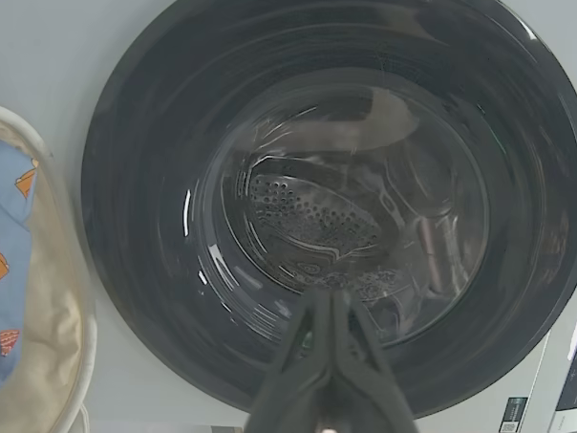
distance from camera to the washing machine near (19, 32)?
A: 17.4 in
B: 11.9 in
A: 17.4 in

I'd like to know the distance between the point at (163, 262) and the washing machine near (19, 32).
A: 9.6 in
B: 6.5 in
A: 9.6 in

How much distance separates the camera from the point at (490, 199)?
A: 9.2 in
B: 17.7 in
B: 17.7 in

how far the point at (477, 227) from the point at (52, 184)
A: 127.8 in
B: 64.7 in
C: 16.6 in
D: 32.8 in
C: 16.6 in

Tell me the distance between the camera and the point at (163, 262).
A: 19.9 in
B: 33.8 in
A: 19.9 in

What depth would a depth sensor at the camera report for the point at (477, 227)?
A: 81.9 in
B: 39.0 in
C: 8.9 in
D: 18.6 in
D: 18.6 in

